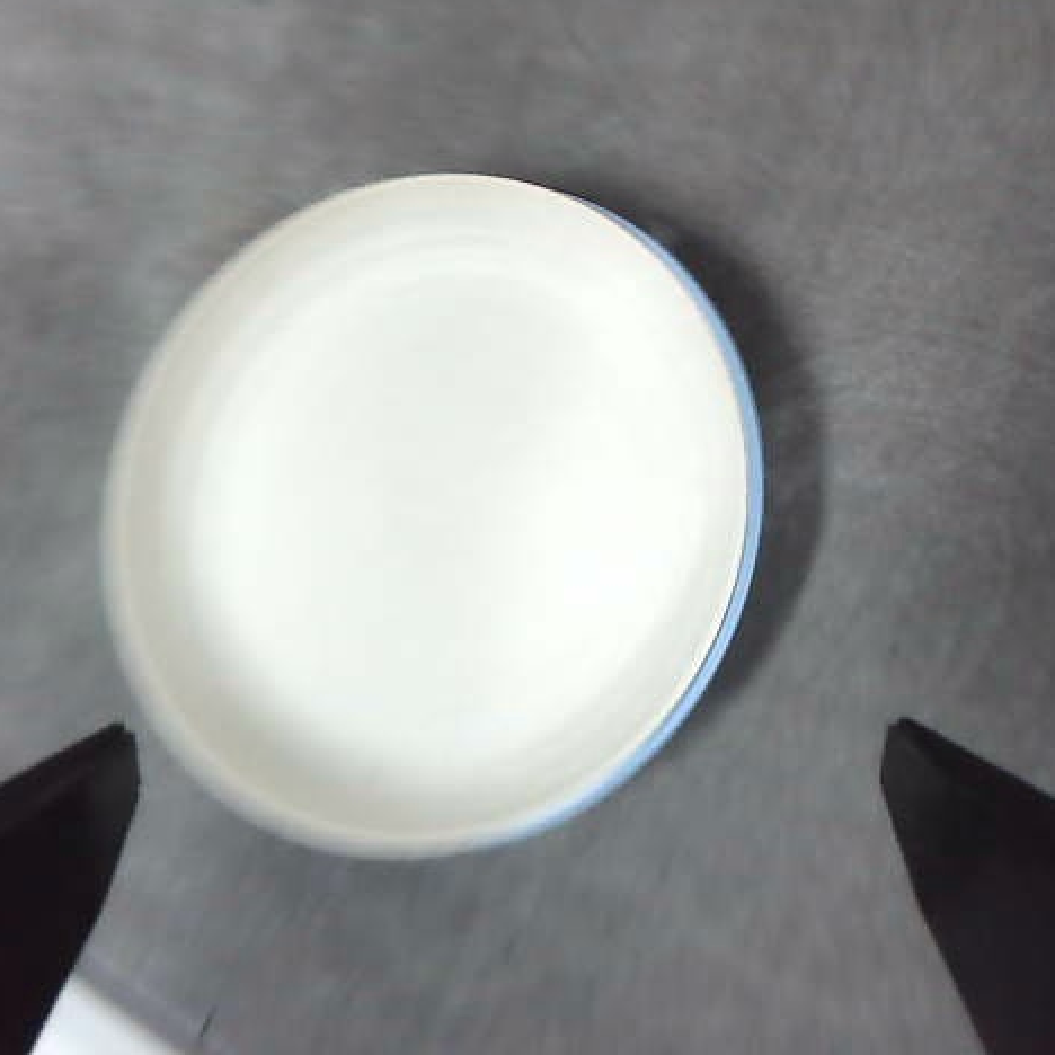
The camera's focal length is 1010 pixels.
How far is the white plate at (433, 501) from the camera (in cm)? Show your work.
Physical span ≈ 20.0 cm
Opposite edges: (432, 176), (432, 853)
Span in the image = 853 - 176 = 677 px
Distance = focal length × physical span / span in the image = 1010 × 20.0 / 677 = 29.8 cm
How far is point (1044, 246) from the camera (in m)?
0.26
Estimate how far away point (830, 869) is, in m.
0.26
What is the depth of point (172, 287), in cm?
39.4
